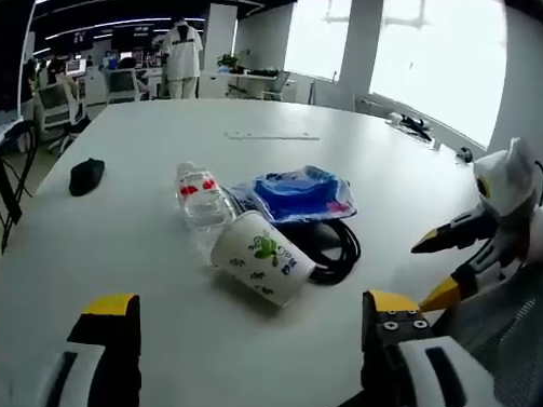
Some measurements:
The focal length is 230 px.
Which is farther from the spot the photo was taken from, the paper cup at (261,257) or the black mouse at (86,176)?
I think the black mouse.

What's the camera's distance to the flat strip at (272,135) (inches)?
About 25.2 in from the camera.

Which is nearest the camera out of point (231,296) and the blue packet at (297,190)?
The nearer one is point (231,296).

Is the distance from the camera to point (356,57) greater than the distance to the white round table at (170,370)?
Yes.

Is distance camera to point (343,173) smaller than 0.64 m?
Yes.

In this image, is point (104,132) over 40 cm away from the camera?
Yes.

